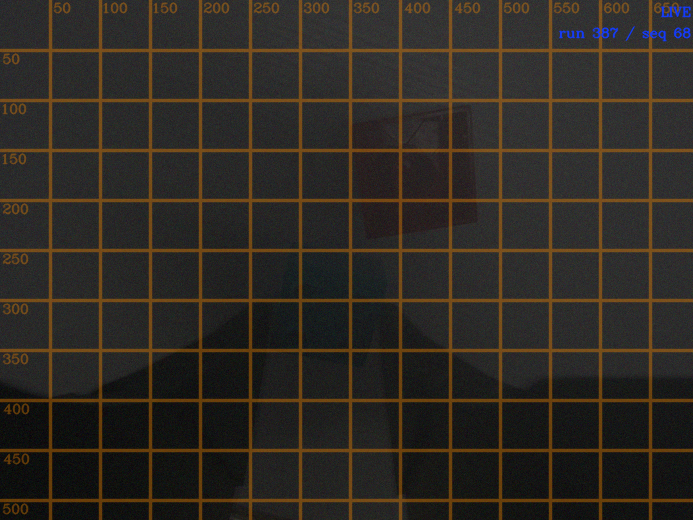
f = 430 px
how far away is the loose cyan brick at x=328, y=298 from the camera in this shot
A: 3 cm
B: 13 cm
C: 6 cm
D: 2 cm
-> B: 13 cm
